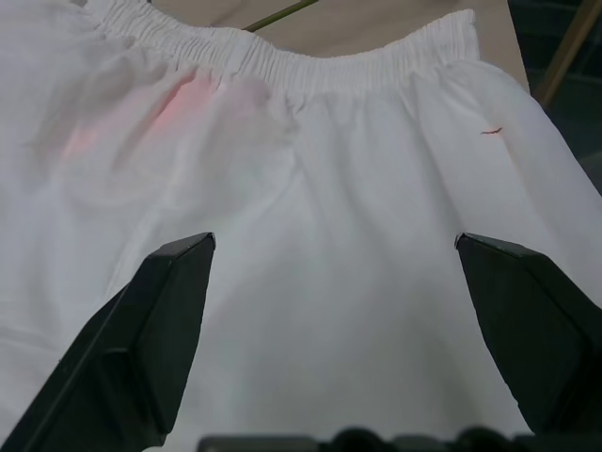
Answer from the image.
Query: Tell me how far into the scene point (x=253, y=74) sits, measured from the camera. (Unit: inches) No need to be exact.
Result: 9 inches
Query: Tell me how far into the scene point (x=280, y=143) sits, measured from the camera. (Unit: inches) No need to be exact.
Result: 7 inches
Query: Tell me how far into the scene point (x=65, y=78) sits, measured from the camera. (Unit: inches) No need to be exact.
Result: 9 inches
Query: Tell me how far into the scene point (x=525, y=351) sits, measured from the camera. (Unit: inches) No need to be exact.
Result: 3 inches
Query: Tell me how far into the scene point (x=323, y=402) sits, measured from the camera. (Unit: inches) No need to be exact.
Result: 5 inches
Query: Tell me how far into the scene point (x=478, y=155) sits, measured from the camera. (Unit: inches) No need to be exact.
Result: 7 inches
